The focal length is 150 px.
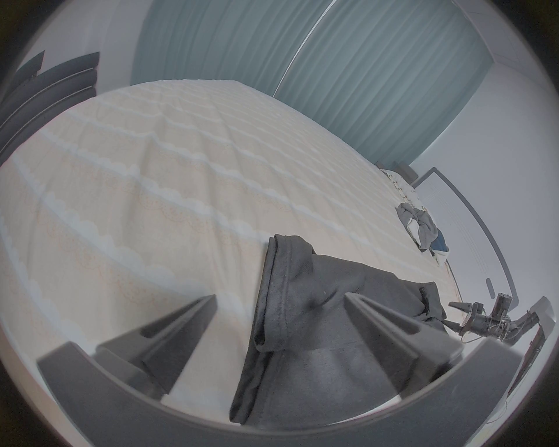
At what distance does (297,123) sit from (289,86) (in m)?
0.829

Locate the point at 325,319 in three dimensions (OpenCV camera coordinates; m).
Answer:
(0.046, 0.095, 0.129)

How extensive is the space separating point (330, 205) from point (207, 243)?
0.748 ft

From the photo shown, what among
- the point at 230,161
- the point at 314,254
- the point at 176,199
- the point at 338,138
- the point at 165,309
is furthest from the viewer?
the point at 338,138

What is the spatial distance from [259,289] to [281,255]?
0.120ft

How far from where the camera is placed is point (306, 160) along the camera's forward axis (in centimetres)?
35.7

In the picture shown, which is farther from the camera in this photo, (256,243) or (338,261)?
(338,261)

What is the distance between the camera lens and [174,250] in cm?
11.1

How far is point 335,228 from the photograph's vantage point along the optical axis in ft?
0.803

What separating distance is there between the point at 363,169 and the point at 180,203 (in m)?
0.843

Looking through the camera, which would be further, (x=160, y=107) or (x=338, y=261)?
(x=160, y=107)

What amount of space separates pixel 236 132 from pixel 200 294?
0.994 ft

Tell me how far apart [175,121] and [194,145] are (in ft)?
0.305

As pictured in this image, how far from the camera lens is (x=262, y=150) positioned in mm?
282

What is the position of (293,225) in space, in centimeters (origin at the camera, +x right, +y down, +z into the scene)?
(2.0, 0.2, 20.0)

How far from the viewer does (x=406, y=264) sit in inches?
12.76

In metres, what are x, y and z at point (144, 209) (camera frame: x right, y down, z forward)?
(-0.124, -0.013, 0.111)

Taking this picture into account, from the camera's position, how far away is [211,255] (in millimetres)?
125

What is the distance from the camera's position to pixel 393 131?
117.8 centimetres

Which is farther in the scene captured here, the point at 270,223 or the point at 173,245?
the point at 270,223

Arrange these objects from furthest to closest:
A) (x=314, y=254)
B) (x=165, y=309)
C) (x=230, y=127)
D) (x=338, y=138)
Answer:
(x=338, y=138) → (x=230, y=127) → (x=314, y=254) → (x=165, y=309)

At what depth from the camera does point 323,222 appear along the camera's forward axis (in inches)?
9.34

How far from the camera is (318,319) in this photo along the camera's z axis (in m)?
0.126
